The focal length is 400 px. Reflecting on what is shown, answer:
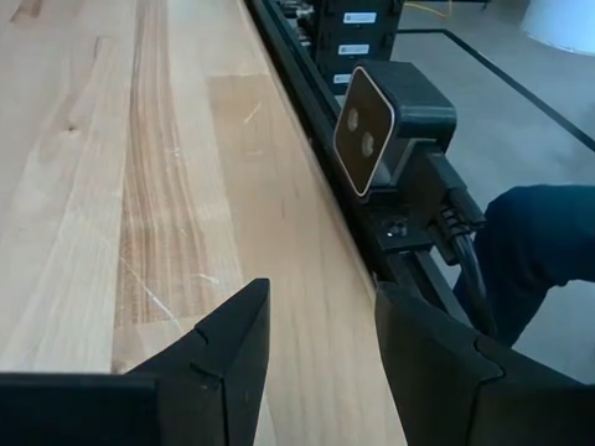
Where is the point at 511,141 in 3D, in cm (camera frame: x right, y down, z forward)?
(74.9, -28.5, 143.6)

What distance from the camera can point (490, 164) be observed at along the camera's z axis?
1.314m

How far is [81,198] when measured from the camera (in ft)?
0.625

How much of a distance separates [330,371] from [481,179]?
1.250m

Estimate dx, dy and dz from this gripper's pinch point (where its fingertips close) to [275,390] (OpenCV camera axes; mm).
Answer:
(-14, 37, 28)

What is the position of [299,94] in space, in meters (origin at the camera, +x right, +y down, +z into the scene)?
(0.001, -0.087, 0.273)

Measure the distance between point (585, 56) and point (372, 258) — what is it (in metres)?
2.610

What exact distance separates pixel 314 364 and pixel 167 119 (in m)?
0.177

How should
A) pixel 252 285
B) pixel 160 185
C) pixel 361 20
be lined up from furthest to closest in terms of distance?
pixel 361 20 → pixel 160 185 → pixel 252 285

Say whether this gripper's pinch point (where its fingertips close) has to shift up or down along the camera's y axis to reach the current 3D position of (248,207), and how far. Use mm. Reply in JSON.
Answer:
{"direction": "up", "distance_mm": 28}

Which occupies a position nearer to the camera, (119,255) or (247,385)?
(247,385)

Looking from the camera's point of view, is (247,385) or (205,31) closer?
(247,385)

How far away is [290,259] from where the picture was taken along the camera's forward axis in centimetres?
18.0

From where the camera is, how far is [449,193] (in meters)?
0.149

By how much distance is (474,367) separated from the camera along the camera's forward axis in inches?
2.48

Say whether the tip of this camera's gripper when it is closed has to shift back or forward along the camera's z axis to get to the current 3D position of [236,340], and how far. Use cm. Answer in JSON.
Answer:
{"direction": "back", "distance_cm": 4.0}

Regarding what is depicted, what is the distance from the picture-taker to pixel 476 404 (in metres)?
0.060

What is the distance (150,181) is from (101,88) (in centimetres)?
10.8

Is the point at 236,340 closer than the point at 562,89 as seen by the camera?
Yes

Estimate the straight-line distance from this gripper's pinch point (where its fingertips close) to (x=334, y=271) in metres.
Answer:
0.070

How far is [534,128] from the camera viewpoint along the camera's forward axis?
59.98 inches

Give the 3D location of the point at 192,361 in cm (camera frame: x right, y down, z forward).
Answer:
(-1.6, 2.2, 6.2)

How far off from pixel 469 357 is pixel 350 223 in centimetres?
13.5

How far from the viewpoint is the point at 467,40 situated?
213.3cm

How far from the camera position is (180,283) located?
0.164 meters

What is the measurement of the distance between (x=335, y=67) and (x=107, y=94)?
0.543 meters

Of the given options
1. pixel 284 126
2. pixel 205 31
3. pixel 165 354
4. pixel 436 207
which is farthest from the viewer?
pixel 205 31
